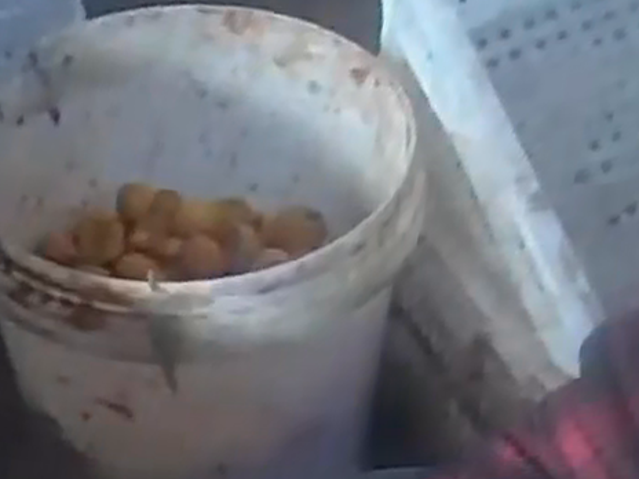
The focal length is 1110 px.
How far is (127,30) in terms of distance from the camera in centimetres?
84.6

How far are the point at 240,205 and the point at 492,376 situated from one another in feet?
0.892

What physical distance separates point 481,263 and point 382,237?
135mm

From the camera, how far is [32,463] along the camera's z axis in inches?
39.97

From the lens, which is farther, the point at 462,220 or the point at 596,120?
the point at 596,120

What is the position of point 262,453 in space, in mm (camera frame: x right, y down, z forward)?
(-41, 152, 784)

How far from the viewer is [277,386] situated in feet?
2.407

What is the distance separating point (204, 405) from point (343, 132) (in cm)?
26.9

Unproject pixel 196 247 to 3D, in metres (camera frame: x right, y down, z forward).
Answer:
(-0.100, 0.006, 0.901)

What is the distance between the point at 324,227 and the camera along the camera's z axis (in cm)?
90.6

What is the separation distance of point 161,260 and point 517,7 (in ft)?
1.216

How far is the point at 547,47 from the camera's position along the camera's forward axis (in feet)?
3.126

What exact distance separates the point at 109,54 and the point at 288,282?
0.291 m

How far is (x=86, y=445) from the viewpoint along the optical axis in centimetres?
77.9

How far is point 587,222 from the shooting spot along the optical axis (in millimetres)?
905

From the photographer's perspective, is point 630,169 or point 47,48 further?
point 630,169

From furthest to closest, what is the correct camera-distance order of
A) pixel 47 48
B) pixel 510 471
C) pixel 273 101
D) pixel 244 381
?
pixel 273 101
pixel 47 48
pixel 244 381
pixel 510 471

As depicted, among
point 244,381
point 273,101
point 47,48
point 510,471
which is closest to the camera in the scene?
point 510,471

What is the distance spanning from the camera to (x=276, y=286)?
658 millimetres

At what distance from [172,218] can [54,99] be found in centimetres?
14.8

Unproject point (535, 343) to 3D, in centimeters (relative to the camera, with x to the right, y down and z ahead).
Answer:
(14.5, 7.0, 74.9)

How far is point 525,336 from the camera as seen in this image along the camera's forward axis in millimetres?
758

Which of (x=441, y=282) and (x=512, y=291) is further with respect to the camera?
(x=441, y=282)
